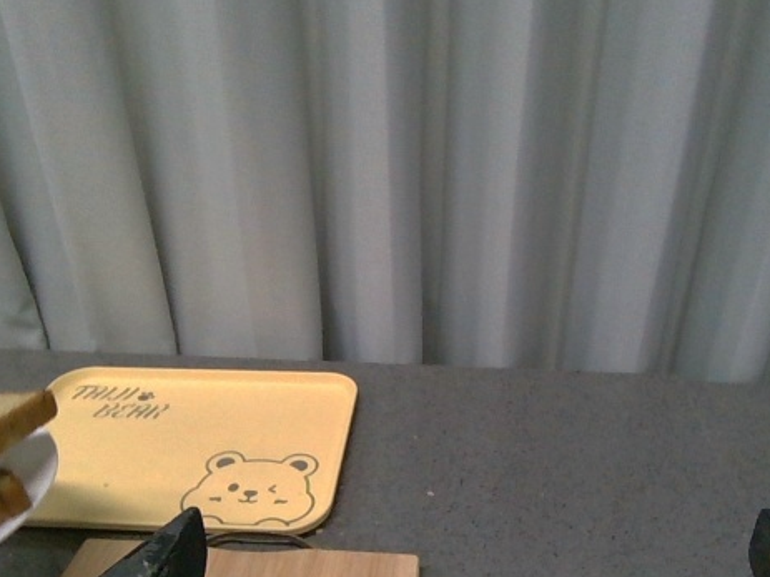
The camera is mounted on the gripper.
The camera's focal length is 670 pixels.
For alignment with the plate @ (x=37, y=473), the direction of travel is left.
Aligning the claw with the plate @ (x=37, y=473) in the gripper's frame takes 21.7 cm to the left and 16.1 cm down.
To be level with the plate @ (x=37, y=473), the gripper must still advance 21.5 cm.
